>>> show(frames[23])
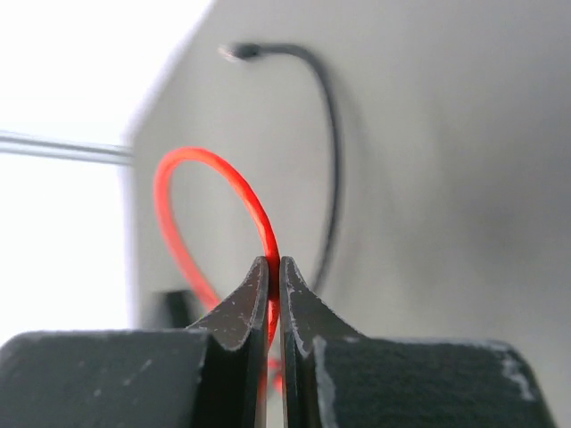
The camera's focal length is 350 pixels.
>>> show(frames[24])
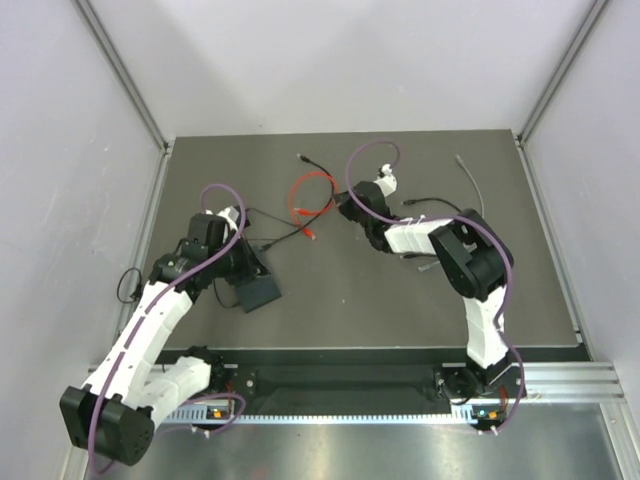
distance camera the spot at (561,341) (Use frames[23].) approx. 5.1 inches
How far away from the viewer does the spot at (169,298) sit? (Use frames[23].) approx. 14.7 inches
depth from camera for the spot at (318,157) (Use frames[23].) approx. 9.2 inches
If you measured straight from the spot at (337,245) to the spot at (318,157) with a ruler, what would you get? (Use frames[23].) approx. 2.4 inches
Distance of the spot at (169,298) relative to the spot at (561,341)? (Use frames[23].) approx. 13.3 inches
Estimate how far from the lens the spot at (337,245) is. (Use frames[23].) approx. 8.6 inches
